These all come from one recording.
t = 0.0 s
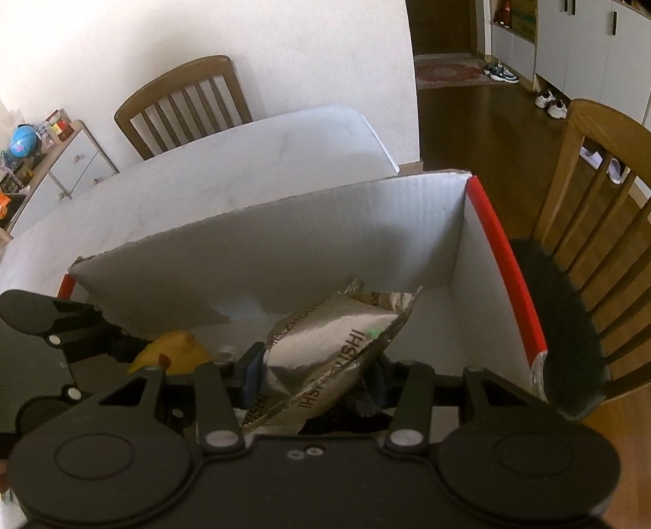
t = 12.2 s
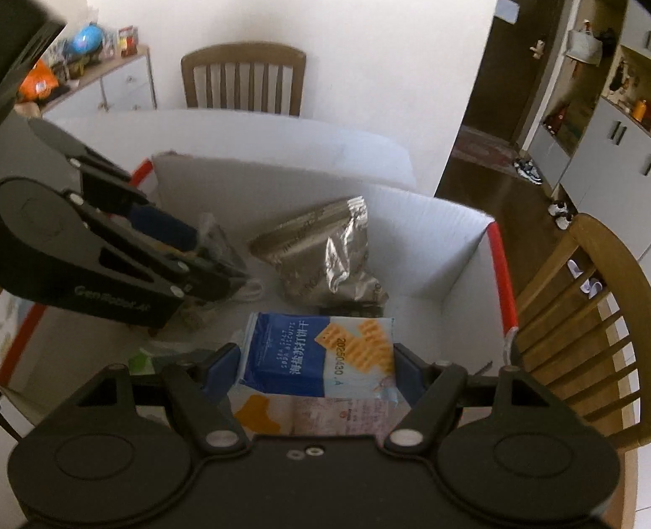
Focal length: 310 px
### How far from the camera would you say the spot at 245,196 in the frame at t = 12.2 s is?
Approx. 24 centimetres

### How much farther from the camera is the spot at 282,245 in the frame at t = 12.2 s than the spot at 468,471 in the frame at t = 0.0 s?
20 centimetres

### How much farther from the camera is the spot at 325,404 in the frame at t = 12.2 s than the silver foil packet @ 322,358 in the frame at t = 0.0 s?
7 centimetres

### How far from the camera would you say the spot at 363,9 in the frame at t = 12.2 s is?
Approx. 79 centimetres

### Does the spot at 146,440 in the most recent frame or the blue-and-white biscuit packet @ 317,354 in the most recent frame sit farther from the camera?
The blue-and-white biscuit packet @ 317,354 in the most recent frame

